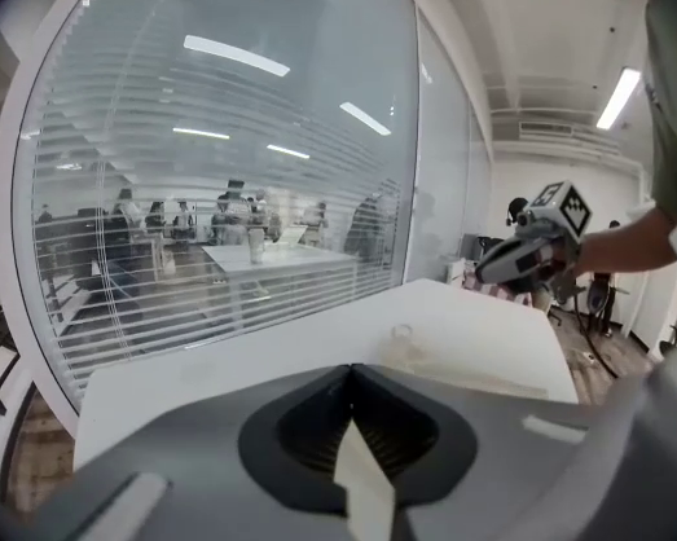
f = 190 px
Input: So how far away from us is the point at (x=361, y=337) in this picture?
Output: 15.4 in
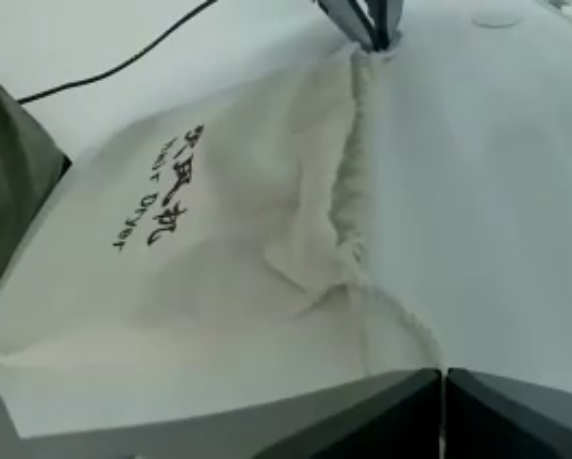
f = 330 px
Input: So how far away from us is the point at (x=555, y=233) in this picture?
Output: 4.2 in
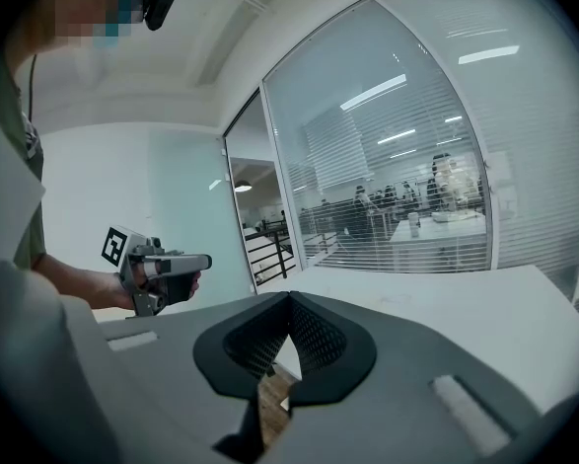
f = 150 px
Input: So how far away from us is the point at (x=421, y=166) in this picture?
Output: 18.4 in
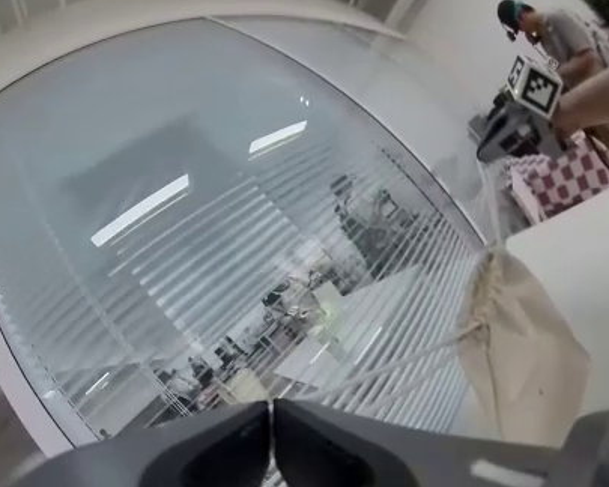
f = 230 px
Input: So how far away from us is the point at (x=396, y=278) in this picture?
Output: 18.6 in
